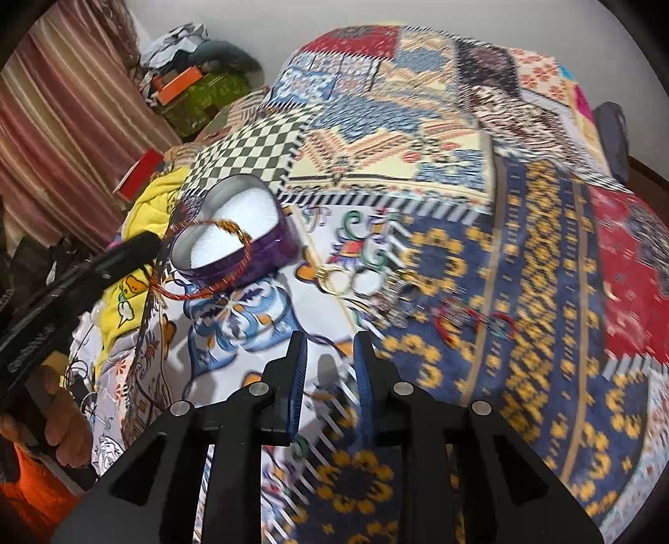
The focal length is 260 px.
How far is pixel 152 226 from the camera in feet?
1.391

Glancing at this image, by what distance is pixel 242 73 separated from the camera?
4.086ft

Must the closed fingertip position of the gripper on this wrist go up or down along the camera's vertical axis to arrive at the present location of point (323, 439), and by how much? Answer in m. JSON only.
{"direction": "down", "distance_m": 0.053}

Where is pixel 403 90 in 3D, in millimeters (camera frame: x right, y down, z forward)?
(144, -347, 374)

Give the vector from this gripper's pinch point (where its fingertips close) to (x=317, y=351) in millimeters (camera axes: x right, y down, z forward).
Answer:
(-6, 8, 19)

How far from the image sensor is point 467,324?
137 mm

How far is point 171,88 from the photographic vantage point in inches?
38.13

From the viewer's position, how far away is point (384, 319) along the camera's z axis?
5.99 inches

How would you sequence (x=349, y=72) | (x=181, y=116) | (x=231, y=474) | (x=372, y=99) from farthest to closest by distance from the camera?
(x=181, y=116) > (x=349, y=72) > (x=372, y=99) > (x=231, y=474)

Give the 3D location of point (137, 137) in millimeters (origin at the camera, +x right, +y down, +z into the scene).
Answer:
(-1277, -942, 1202)

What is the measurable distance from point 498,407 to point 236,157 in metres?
0.323

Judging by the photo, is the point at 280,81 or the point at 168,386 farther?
the point at 280,81

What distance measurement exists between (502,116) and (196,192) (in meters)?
0.500

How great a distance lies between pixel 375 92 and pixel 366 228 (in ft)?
1.281

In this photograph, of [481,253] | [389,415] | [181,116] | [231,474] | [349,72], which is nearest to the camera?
[231,474]

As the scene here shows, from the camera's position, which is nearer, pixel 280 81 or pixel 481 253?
pixel 481 253

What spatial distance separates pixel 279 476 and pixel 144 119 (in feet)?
6.494

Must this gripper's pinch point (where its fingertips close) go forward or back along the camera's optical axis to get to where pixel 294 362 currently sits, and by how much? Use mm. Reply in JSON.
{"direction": "back", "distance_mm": 33}

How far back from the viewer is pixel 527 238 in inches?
5.08

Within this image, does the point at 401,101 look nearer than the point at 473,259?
No

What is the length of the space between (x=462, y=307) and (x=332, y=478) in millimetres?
126

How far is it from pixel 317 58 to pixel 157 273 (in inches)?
22.09

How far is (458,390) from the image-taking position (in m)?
0.119

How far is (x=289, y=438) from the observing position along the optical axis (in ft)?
0.215

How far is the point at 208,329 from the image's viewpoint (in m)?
0.171

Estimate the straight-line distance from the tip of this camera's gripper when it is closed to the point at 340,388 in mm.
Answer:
27

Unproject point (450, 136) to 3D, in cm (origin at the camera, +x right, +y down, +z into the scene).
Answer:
(10.7, -12.0, 17.9)
